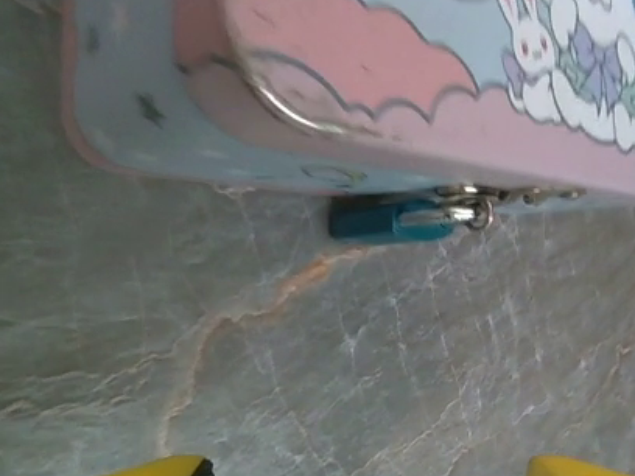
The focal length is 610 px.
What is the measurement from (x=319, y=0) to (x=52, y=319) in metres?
0.088

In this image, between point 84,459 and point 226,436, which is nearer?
point 84,459

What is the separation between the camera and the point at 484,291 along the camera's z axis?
21.9 cm

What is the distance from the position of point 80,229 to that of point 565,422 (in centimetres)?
21.0

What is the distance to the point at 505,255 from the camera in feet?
0.745

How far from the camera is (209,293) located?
0.152 m

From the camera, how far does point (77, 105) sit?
130 mm

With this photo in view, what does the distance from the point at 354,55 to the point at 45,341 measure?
8.9 cm

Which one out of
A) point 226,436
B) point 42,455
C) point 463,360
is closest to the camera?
point 42,455

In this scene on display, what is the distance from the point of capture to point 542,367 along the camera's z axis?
0.240 metres

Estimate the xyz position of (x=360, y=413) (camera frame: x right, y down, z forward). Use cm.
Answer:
(1.3, 5.2, 18.0)

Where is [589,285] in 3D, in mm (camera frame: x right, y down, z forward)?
(122, 21, 266)

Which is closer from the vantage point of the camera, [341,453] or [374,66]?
[374,66]

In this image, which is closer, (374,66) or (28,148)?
(374,66)

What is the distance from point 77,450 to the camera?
131 mm

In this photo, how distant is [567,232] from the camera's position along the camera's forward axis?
25.6 centimetres

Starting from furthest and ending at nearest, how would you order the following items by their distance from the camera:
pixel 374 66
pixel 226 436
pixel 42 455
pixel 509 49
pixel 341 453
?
pixel 341 453 → pixel 226 436 → pixel 42 455 → pixel 509 49 → pixel 374 66

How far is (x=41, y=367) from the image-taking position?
0.128 m

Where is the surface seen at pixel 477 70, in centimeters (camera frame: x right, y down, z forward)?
(2.7, -2.8, 10.1)

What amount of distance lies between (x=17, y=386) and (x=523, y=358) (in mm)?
178

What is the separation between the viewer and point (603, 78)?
127 millimetres

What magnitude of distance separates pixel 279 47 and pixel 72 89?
0.071m

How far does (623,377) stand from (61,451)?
254 millimetres
